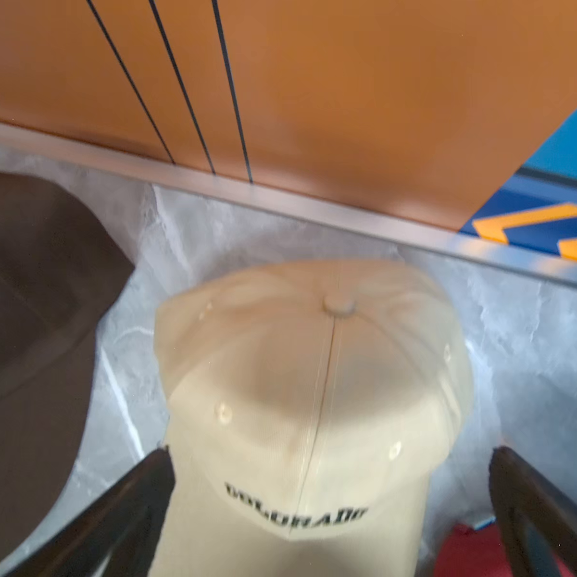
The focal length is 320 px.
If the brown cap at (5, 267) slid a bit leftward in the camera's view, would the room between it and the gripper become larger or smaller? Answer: Larger.
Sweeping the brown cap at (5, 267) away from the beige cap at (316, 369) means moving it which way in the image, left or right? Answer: Left.
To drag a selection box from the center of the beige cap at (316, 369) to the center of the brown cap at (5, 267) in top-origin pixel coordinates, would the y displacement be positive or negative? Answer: Negative.
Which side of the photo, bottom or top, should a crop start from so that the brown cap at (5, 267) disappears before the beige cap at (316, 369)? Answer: Top.
